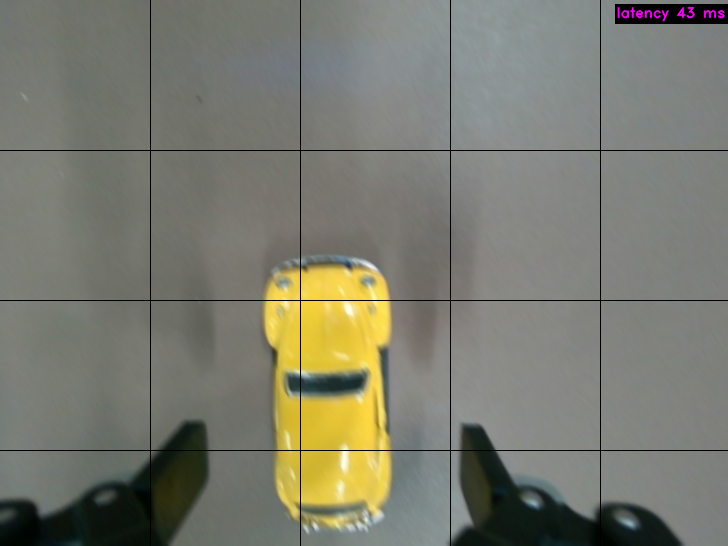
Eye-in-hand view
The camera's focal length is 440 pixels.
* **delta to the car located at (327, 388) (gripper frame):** 0.3 cm left, 2.2 cm up and 1.0 cm back.
